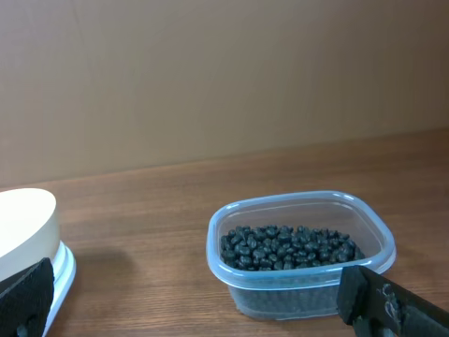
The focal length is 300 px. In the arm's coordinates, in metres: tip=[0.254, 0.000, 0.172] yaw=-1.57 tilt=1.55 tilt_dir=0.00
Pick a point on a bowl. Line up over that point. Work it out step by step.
Bowl: at (292, 294)
Going straight down, the gripper lands: below the image
Offset right in the image ≈ 0.055 m
Offset up in the image ≈ 0.112 m
Image right, in the arm's axes = (cos(yaw), sin(yaw)) = (cos(-1.57), sin(-1.57)) = (0.001, -1.000)
Image up, in the arm's axes = (-sin(yaw), cos(yaw)) = (1.000, 0.001)
Move = offset right × image right + offset up × image up = 0.055 × (0.001, -1.000) + 0.112 × (1.000, 0.001) = (0.112, -0.055) m
Target = tip + move = (0.254, 0.000) + (0.112, -0.055) = (0.366, -0.055) m
Distance to move = √(0.112² + (-0.055)²) = 0.125 m
Lined up to begin with (within 0.02 m)? 0.125 ≥ 0.02, so no
